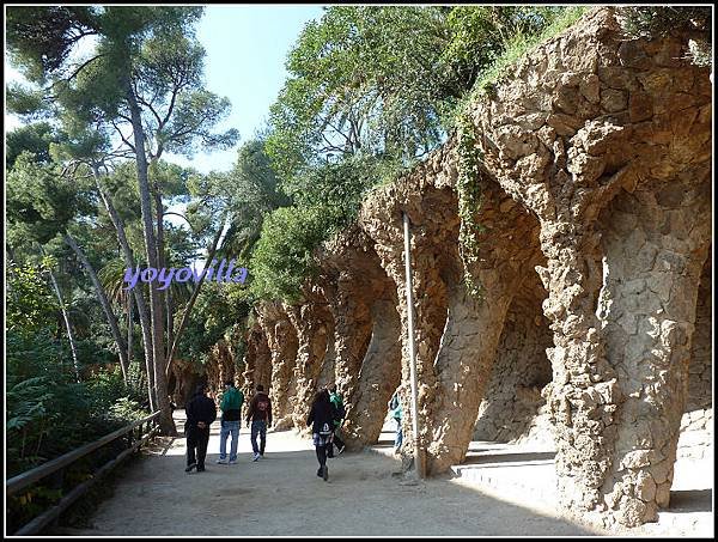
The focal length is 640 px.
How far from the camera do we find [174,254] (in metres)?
33.0

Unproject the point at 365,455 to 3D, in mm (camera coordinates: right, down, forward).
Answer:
(147, 4110, 14266)

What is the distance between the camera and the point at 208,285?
3259 centimetres

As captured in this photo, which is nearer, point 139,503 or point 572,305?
point 572,305

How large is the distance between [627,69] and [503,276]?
453 centimetres

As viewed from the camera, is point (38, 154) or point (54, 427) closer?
point (54, 427)

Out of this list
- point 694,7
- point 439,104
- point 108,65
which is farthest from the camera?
point 108,65

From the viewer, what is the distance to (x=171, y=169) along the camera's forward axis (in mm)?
24531

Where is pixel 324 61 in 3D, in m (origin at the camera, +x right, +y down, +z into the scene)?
(-0.72, -4.42, 13.49)

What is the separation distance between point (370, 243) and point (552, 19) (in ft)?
22.9

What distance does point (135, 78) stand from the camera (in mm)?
20781

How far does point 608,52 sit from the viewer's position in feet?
21.4

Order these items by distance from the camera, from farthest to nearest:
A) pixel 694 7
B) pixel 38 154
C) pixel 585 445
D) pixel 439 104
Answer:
1. pixel 38 154
2. pixel 439 104
3. pixel 585 445
4. pixel 694 7

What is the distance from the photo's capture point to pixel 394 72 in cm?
1142

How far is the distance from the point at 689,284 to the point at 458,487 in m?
4.49

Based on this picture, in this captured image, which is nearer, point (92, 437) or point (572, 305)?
point (572, 305)

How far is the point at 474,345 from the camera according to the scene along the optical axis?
1058cm

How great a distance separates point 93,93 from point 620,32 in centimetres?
1537

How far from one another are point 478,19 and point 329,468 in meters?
8.40

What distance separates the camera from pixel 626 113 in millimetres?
6852

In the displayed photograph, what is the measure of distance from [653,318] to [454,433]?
14.9 ft

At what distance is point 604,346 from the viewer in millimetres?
7129

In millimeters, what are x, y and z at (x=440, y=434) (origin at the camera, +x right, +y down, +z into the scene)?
(1352, 2705, 10555)
